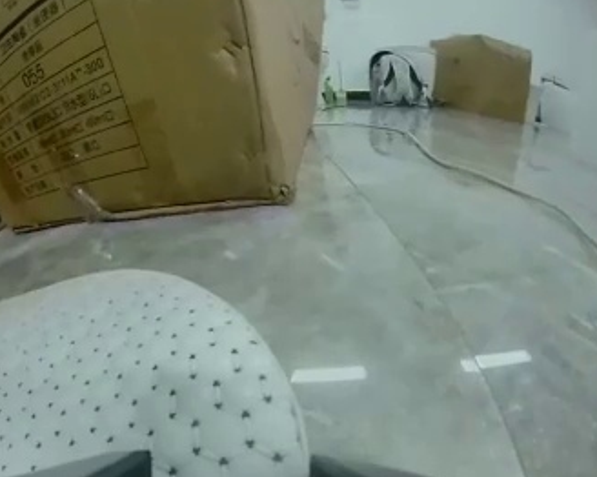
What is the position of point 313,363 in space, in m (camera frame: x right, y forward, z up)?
(0.010, 0.135, -0.064)

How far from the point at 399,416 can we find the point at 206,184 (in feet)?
0.993

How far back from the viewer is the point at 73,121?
0.281 metres

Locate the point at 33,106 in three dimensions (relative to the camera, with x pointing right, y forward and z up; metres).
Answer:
(-0.328, 0.267, 0.211)

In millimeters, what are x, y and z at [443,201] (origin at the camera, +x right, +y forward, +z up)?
(174, 341, 51)

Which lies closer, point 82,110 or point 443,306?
point 443,306

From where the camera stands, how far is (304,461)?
0.300 ft

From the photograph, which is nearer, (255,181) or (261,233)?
(261,233)

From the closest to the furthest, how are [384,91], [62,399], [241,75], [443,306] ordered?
[62,399]
[443,306]
[241,75]
[384,91]

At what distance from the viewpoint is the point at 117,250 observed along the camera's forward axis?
0.879ft

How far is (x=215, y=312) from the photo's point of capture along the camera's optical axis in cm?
16.6

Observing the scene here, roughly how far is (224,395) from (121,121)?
1.067 feet

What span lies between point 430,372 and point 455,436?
36mm

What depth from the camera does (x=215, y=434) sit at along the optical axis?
0.304 ft

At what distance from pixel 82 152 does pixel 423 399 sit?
0.438 meters

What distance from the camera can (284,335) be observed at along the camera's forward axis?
153mm

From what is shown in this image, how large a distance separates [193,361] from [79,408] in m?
0.071

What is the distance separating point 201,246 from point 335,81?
2.969 meters

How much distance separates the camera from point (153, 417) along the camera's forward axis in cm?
9.7

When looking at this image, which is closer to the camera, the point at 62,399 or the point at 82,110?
the point at 62,399

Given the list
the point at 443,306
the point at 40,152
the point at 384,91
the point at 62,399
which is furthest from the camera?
the point at 384,91

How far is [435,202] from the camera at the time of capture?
0.335 metres

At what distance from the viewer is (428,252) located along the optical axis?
236 mm
